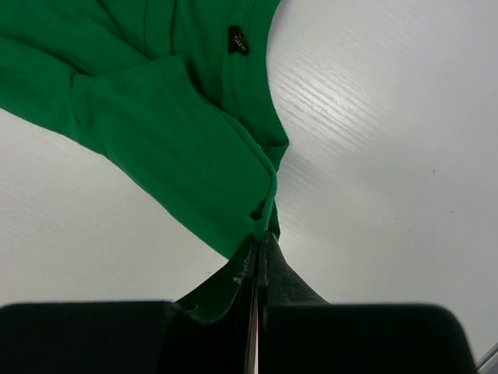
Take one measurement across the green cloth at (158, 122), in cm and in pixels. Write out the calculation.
Physical size: about 18.2 cm
Edge pixels: (31, 122), (279, 122)
Apparent size = 279 - 31 = 248 px
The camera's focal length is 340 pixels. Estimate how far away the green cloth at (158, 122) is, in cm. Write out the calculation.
Distance = focal length * physical size / apparent size = 340 * 18.2 / 248 = 25.0 cm
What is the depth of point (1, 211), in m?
0.276
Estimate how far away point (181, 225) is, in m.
0.286
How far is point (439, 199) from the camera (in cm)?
28.7
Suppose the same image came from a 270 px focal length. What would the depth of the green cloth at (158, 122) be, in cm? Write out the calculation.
Distance = focal length * physical size / apparent size = 270 * 18.2 / 248 = 19.8 cm
